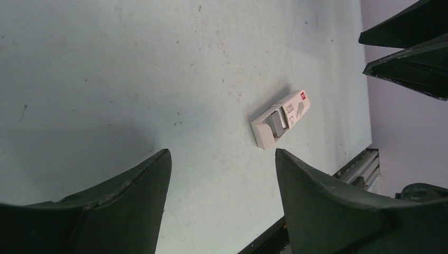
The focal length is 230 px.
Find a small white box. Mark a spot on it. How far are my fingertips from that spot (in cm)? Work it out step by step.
Where the fingertips would meet: at (222, 154), depth ~ 14.9 cm
Small white box: at (266, 124), depth ~ 23.6 cm
Ahead = object depth - fingertip depth = 23.6 - 14.9 = 8.7 cm
Right of the fingertips ~ 4.4 cm
Down from the fingertips ~ -2.2 cm
Total distance = sqrt(ahead**2 + right**2 + down**2) = sqrt(8.7**2 + 4.4**2 + (-2.2)**2) = 10.0 cm
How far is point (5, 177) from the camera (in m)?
0.10
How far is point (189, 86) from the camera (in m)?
0.18
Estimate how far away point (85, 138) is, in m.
0.12
